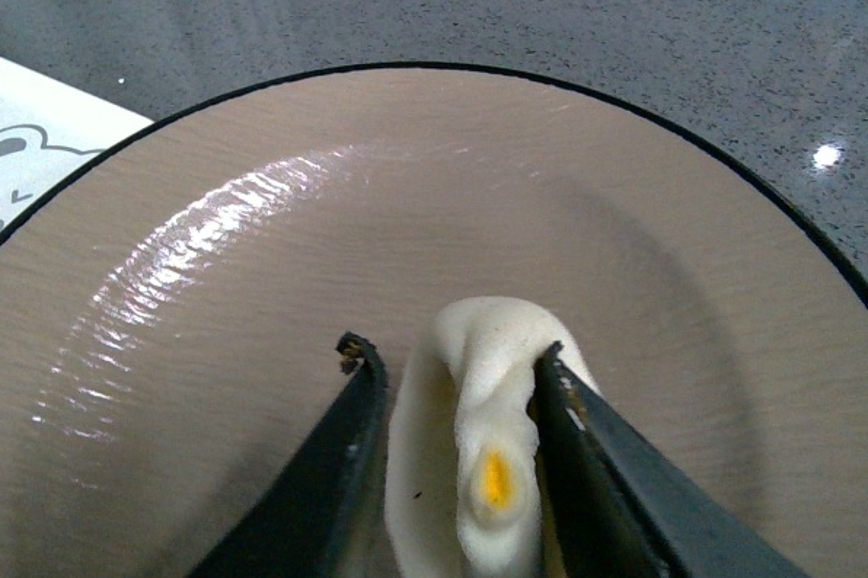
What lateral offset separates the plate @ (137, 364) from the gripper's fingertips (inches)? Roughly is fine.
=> 3 in to the left.
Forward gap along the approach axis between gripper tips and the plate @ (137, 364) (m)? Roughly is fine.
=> 0.04 m.
